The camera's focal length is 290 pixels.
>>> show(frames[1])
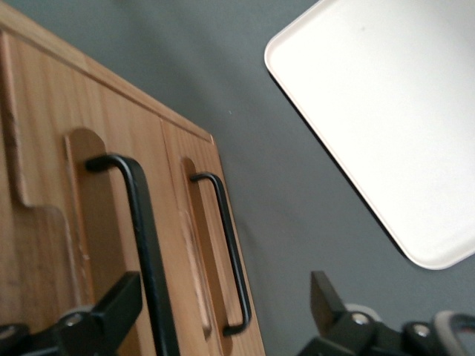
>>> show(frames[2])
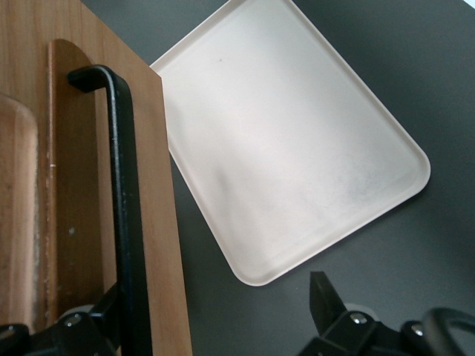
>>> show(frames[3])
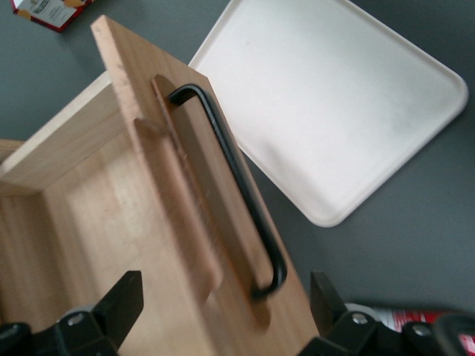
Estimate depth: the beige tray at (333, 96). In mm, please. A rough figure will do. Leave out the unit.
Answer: 422
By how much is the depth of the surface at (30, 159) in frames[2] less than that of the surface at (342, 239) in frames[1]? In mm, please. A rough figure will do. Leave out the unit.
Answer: 247
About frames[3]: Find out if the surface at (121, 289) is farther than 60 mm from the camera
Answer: yes
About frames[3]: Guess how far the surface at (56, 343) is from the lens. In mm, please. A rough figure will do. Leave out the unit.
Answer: 89
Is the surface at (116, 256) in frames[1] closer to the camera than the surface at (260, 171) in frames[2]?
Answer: yes
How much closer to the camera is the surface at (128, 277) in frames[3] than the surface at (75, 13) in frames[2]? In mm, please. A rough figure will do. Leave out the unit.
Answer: 59
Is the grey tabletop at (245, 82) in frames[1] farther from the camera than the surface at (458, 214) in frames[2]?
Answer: yes
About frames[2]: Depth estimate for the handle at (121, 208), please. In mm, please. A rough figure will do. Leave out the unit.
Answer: 134
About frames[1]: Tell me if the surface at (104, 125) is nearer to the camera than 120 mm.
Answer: no
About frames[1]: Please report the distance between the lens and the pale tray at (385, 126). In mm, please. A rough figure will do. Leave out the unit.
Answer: 379
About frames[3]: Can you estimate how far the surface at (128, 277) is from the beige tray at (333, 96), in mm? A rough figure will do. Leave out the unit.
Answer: 386
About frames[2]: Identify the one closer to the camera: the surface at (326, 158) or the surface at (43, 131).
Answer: surface at (43, 131)
